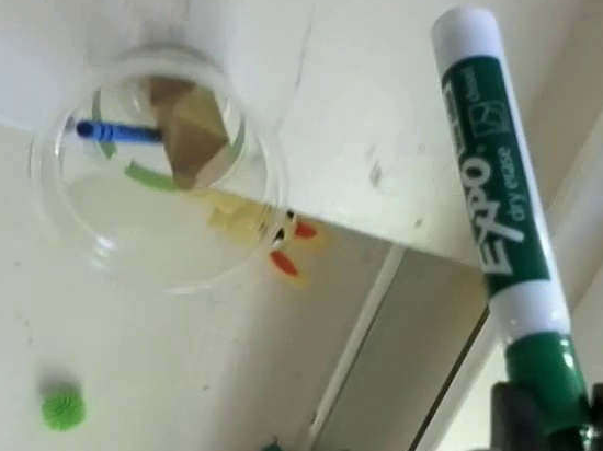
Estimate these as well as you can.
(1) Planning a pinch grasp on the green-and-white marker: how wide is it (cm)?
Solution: 1.7 centimetres
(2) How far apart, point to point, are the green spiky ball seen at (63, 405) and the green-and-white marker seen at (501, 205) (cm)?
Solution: 65.5 centimetres
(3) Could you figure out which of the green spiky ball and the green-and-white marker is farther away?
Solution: the green spiky ball
